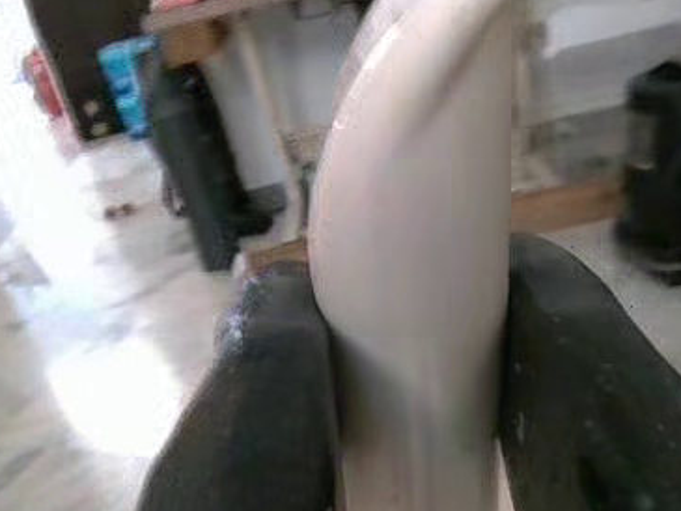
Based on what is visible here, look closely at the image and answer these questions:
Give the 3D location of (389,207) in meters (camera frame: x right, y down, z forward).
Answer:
(0.004, -0.004, 0.070)

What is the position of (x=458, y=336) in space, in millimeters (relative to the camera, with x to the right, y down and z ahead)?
(12, 8, 78)

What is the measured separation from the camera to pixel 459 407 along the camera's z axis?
0.08m

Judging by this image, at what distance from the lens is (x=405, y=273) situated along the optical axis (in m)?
0.07

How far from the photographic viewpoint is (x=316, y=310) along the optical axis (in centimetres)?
8.2

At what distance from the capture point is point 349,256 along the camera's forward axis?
7.4cm

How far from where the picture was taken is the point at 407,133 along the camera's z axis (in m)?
0.07

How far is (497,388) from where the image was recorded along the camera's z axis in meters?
0.08

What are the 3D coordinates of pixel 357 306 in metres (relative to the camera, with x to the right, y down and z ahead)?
(0.002, 0.005, 0.077)

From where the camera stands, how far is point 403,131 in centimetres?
6.6

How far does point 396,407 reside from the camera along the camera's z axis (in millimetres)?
82

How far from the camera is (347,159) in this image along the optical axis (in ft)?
0.23

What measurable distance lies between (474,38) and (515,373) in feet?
0.11
